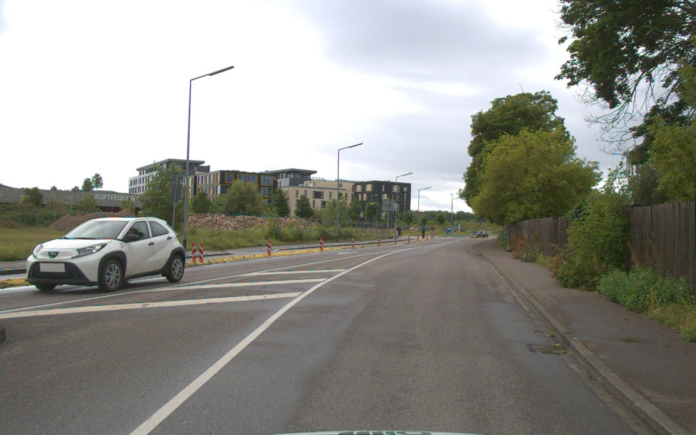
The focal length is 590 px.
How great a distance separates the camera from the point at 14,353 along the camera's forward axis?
6.09 meters

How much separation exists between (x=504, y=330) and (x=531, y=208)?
32494mm

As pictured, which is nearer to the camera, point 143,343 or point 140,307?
point 143,343

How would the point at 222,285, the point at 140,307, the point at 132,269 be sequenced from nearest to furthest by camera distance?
the point at 140,307 → the point at 132,269 → the point at 222,285

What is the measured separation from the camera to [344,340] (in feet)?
25.4

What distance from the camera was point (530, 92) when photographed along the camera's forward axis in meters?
62.3

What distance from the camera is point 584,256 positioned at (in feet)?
46.7

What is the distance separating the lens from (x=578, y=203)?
18045 millimetres

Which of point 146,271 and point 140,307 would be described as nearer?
point 140,307

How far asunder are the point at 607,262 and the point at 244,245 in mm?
25252

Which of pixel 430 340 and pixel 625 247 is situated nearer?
pixel 430 340

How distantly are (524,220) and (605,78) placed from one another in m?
13.4

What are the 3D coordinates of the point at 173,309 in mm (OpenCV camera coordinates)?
(-2995, 1503, 9725)

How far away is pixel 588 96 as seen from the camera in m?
28.4

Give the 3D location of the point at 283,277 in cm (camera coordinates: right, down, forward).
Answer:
(-190, 165, 1589)

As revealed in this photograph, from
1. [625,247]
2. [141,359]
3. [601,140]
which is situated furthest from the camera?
[601,140]

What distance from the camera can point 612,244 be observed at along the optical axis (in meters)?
14.7

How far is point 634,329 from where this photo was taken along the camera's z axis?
887 cm

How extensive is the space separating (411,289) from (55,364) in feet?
31.4

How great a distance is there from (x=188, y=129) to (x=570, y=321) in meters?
24.2

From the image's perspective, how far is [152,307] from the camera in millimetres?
9616

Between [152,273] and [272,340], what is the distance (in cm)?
690

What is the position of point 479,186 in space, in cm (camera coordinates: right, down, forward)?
(1047, -222, 4866)
